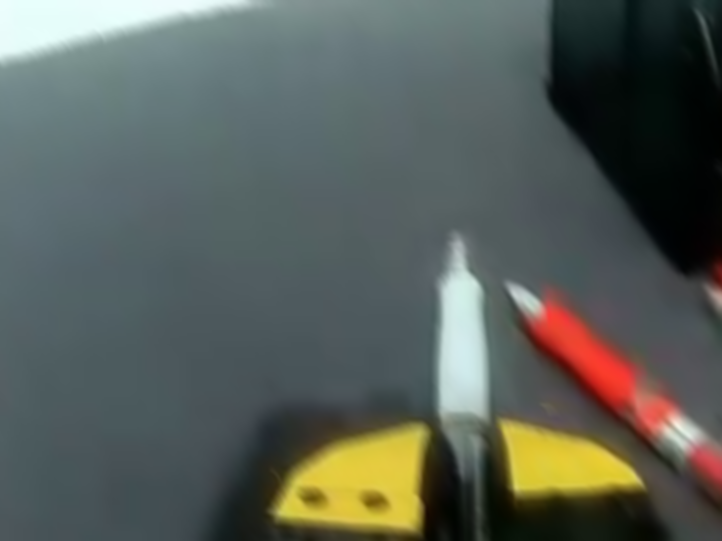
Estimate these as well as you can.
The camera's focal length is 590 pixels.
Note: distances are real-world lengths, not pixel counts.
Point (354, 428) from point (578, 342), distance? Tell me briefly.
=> About 6.5 cm.
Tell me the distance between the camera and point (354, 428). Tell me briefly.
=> Roughly 15.5 cm from the viewpoint.
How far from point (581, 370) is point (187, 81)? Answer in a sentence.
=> My estimate is 29.9 cm.
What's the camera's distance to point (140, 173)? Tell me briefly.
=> 27.0 cm or so.
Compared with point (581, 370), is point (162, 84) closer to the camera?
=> No.
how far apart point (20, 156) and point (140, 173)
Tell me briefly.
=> Close to 10.8 cm.
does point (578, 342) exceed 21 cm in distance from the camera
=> No.
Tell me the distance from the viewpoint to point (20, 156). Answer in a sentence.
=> I'd say 30.9 cm.
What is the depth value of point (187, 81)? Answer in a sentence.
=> Its depth is about 34.8 cm.
